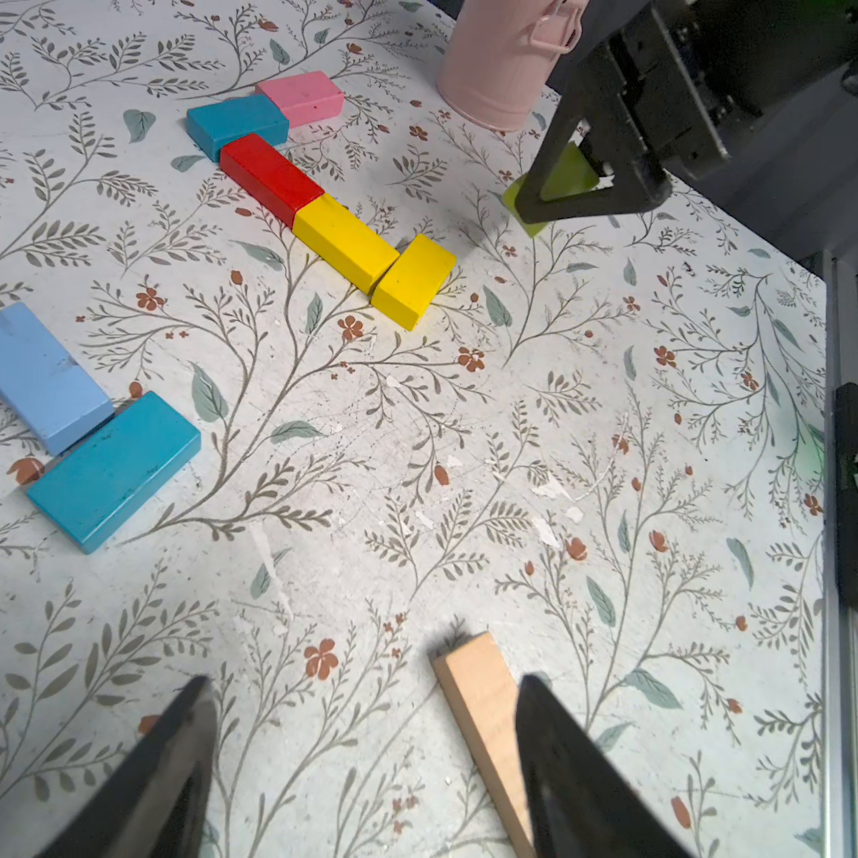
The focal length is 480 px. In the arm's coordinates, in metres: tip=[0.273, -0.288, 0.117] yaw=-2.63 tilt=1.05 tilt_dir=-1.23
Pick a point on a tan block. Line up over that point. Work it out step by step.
Tan block: pixel (484, 712)
Spot straight below the gripper: (289, 721)
Offset right in the image ≈ 0.074 m
Offset up in the image ≈ 0.003 m
Image right, in the arm's axes = (cos(yaw), sin(yaw)) = (cos(-2.63), sin(-2.63)) = (-0.872, -0.490)
Image up, in the arm's axes = (-sin(yaw), cos(yaw)) = (0.490, -0.872)
Move = offset right × image right + offset up × image up = 0.074 × (-0.872, -0.490) + 0.003 × (0.490, -0.872) = (-0.063, -0.039) m
Target = tip + move = (0.273, -0.288) + (-0.063, -0.039) = (0.210, -0.327) m
Distance to move = √((-0.063)² + (-0.039)²) = 0.074 m
Lined up before moving (within 0.02 m)? 0.074 ≥ 0.02, so no
